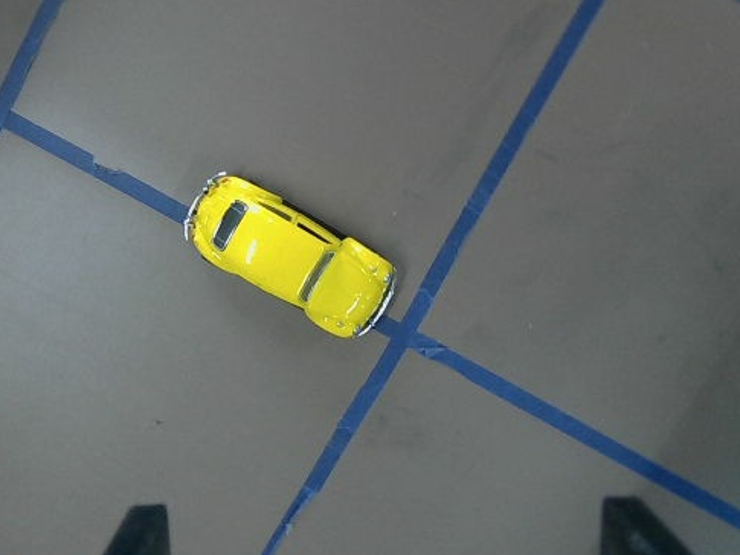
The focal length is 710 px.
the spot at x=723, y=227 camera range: 0.389 m
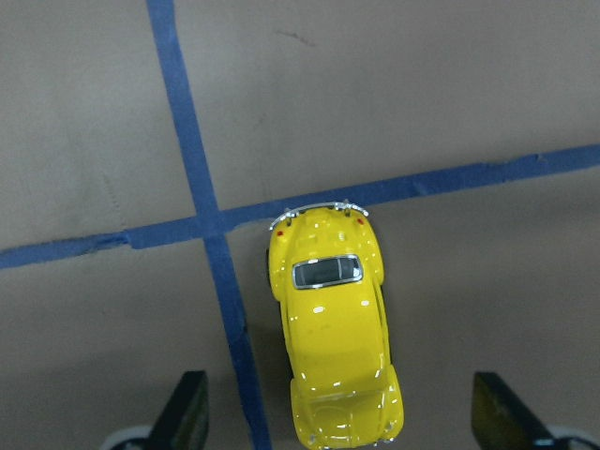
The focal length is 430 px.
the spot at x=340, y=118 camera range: 0.187 m
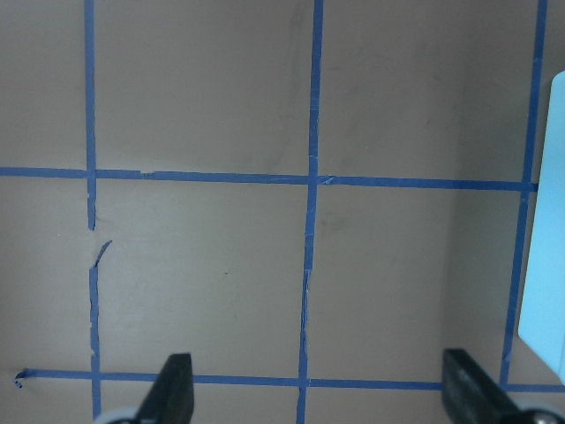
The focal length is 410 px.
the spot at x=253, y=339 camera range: 0.482 m
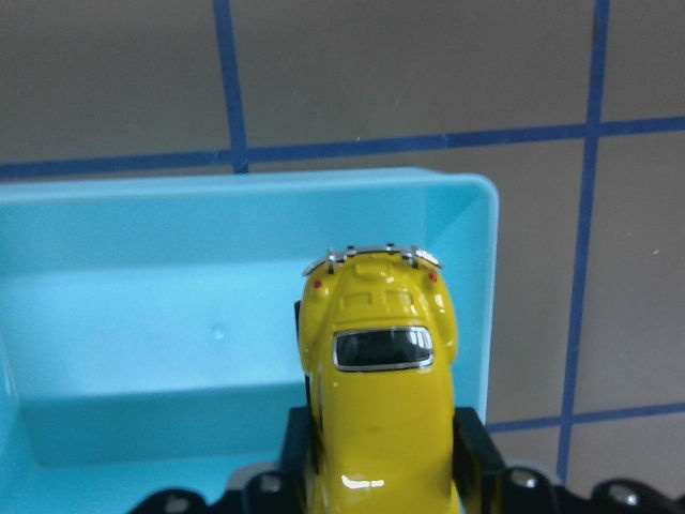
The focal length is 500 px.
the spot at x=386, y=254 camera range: 0.153 m
